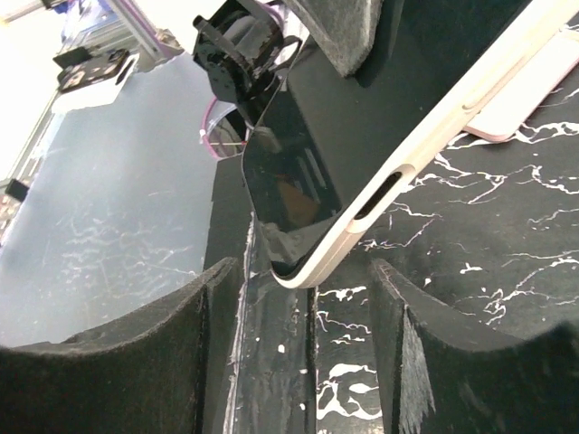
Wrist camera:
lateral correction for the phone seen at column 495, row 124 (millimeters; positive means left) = -175
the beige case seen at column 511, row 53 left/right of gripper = right
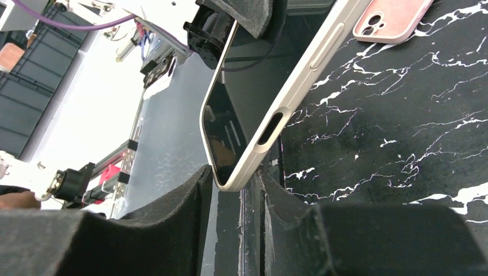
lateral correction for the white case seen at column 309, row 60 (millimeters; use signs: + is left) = -31
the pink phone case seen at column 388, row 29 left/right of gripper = right
